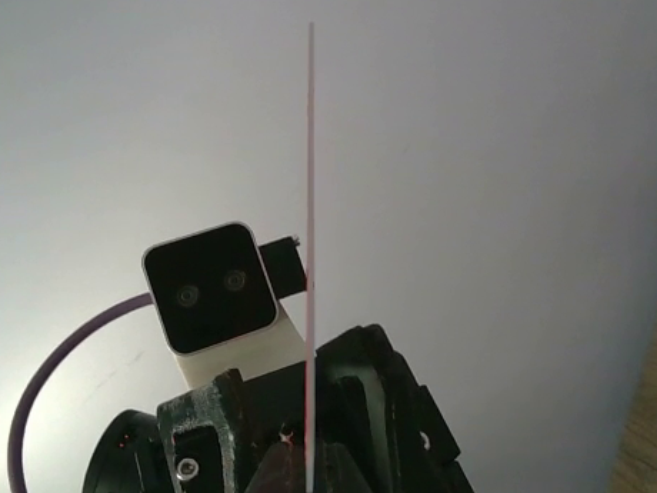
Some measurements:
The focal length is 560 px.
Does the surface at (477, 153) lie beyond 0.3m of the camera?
yes
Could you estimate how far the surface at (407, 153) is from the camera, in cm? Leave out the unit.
68.7
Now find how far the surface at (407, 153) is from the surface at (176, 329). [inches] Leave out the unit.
21.0
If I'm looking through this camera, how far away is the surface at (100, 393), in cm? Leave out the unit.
70.7
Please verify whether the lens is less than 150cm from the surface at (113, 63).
yes
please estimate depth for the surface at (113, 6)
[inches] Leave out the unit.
28.9
